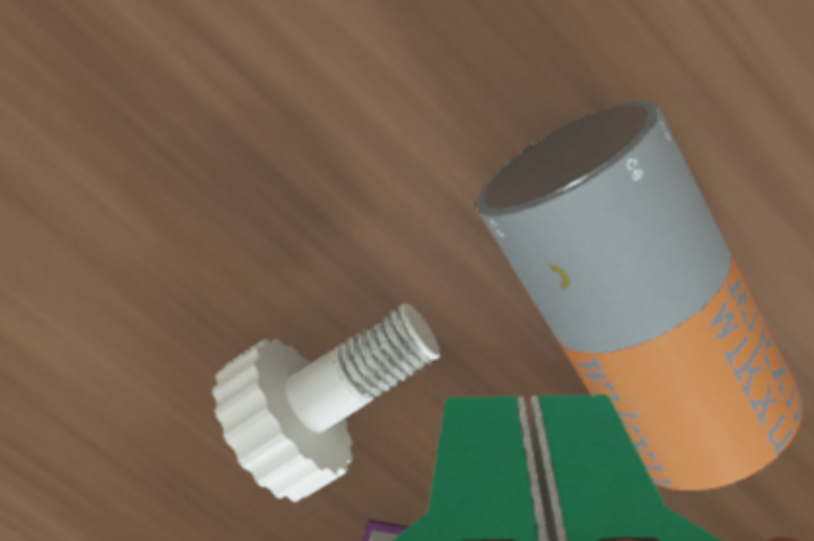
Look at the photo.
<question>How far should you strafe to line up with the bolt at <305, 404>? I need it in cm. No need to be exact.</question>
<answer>left: 4 centimetres</answer>
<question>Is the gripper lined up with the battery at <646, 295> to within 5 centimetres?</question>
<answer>yes</answer>
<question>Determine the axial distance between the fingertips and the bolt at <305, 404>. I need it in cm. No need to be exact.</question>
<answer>3 centimetres</answer>
